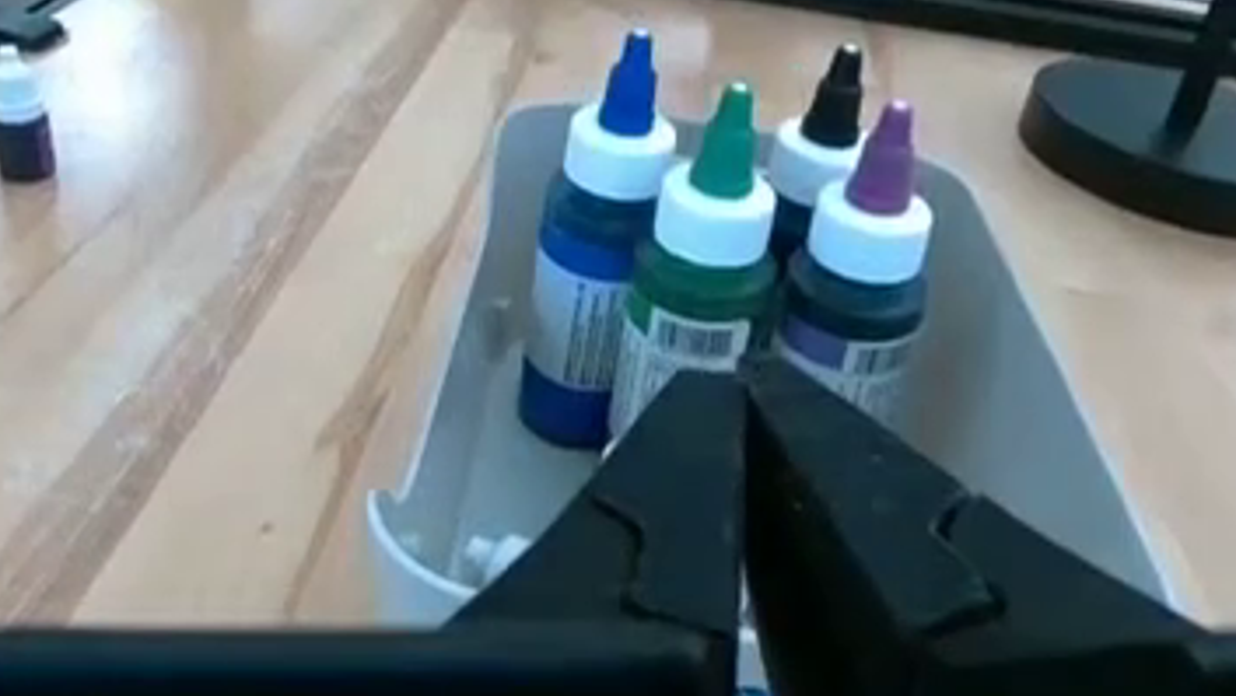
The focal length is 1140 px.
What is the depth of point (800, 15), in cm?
70.8
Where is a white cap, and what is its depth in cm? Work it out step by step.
Location: (614, 162)
Endpoints: (569, 147), (669, 163)
Size in the image = √((669 − 569)² + (163 − 147)²) = 101 px
Physical size ≈ 2.6 cm
Depth = focal length × physical size / size in the image = 1140 × 2.6 / 101 = 29.3 cm
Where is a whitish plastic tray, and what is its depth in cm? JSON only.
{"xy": [989, 417], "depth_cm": 28.2}
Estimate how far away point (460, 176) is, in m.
0.462
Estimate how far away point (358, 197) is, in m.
0.436
